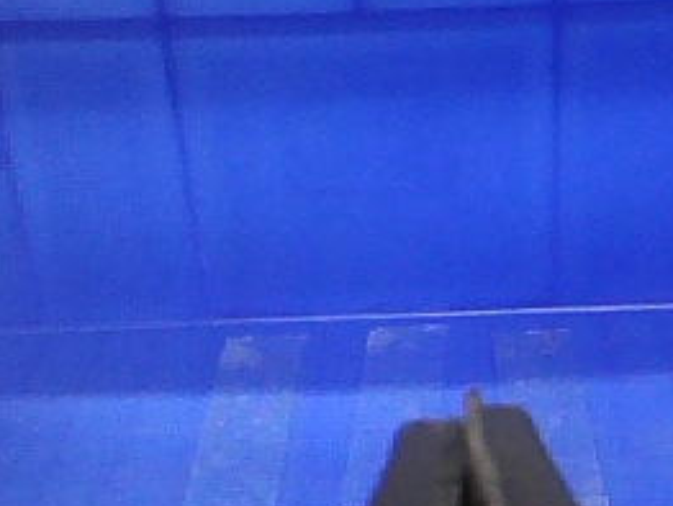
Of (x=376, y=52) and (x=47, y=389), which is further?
(x=47, y=389)

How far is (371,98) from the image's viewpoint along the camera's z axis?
0.438m

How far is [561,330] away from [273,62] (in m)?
0.145

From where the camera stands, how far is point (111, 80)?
445 mm

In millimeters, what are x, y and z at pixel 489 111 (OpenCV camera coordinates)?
(53, -49, 436)

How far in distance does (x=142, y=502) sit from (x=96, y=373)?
0.254 feet

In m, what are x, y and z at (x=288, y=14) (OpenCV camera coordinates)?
(-0.016, -0.081, 0.425)

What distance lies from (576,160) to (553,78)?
3.3cm

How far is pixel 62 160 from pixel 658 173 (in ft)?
0.703

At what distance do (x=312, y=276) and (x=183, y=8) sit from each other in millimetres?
112

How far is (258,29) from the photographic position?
42.9 cm

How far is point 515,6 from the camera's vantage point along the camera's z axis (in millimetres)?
416

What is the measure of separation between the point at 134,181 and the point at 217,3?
0.251ft

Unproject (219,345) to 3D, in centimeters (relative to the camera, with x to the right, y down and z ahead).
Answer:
(-4.3, 3.4, 48.1)

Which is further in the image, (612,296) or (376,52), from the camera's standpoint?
(612,296)

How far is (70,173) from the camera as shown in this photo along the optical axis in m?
0.465

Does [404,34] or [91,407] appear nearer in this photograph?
[404,34]

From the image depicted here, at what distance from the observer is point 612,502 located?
1.265 feet

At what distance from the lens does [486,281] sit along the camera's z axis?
47.2cm

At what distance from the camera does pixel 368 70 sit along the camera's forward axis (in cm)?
43.3

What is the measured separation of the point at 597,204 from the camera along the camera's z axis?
450 millimetres
